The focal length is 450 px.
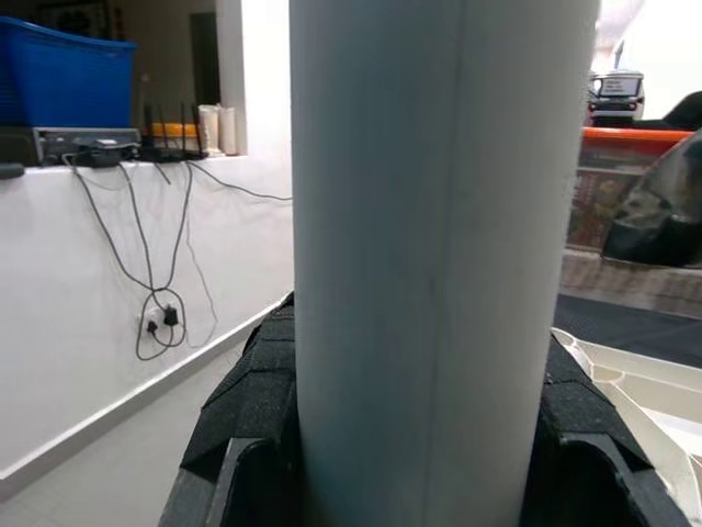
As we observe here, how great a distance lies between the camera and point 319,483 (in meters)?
0.06

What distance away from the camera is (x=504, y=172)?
0.180ft

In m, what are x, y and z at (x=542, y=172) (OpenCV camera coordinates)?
(0.024, -0.011, 0.057)

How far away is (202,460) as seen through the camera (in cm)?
5.6

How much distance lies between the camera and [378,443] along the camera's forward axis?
2.27 inches

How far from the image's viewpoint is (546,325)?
0.204ft

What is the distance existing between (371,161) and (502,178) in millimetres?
16

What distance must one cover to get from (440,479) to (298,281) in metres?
0.03

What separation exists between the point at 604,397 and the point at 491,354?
0.02 metres

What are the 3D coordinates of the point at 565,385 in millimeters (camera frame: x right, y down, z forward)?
(32, 19, 67)

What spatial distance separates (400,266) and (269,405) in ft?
0.09

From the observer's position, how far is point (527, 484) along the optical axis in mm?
64

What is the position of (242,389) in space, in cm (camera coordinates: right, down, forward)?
(-1.6, 1.9, 6.5)

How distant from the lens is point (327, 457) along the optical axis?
61 mm

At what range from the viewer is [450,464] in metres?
0.06

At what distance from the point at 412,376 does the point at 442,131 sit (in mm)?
31

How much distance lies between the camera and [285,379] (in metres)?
0.07
